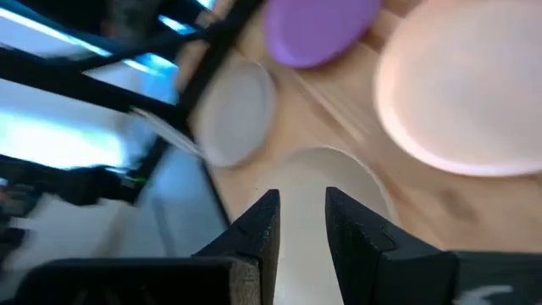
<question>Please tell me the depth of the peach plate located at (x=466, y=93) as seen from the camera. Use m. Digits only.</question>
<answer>0.250</answer>
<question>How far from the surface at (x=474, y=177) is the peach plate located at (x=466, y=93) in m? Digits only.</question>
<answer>0.077</answer>
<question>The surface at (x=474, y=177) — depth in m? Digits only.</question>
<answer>0.236</answer>
